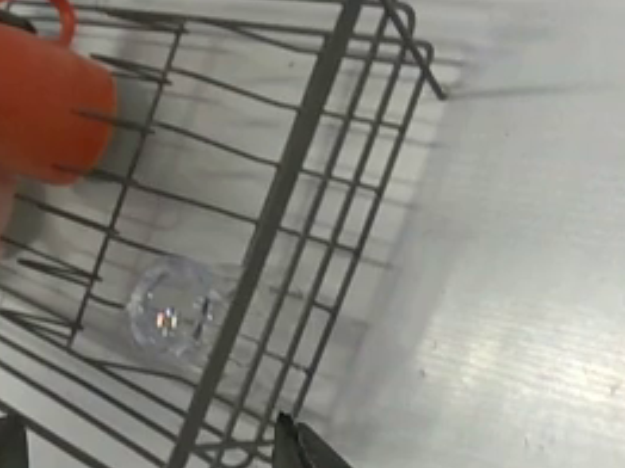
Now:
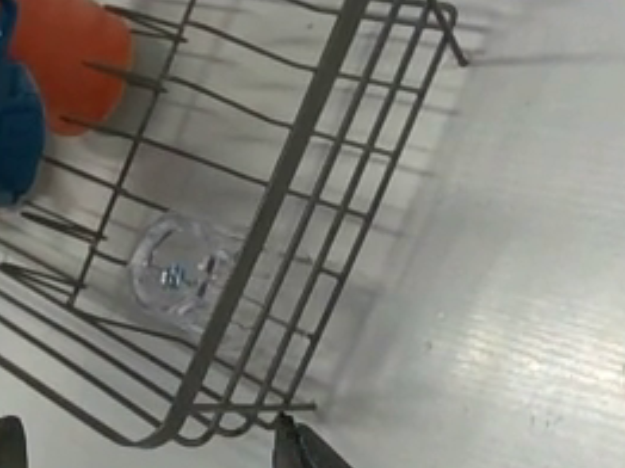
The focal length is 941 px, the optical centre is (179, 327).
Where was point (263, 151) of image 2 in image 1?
[252, 189]
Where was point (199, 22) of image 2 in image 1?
[182, 68]
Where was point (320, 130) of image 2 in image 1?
[308, 167]
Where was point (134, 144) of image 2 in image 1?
[124, 187]
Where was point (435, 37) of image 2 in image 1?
[413, 73]
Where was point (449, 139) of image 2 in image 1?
[432, 172]
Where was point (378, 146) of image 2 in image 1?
[363, 181]
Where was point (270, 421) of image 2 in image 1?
[270, 451]
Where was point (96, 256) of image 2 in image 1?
[92, 299]
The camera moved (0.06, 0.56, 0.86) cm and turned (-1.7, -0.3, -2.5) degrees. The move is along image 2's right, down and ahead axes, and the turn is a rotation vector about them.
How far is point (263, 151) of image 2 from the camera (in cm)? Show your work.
In image 1: (252, 189)
Lens distortion: small
With the camera's turn undone = (252, 189) rotated by (1.7, 0.3, 2.5) degrees = (264, 164)
Shift in y = 164 − 151 = 13 px
Pixels from centre = 164 − 327 = -163 px
Depth = (focal length × move down − pixels from centre × move ahead) / shift = (941 × 0.56 − (-163) × 0.86) / 13 = (526.96 − (-140.18)) / 13 = 667.14 / 13 = 51.3 cm
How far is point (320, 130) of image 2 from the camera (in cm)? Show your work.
In image 1: (308, 167)
Lens distortion: small
With the camera's turn undone = (308, 167) rotated by (1.7, 0.3, 2.5) degrees = (321, 144)
Shift in y = 144 − 130 = 14 px
Pixels from centre = 144 − 327 = -183 px
Depth = (focal length × move down − pixels from centre × move ahead) / shift = (941 × 0.56 − (-183) × 0.86) / 14 = (526.96 − (-157.38)) / 14 = 684.34 / 14 = 48.9 cm
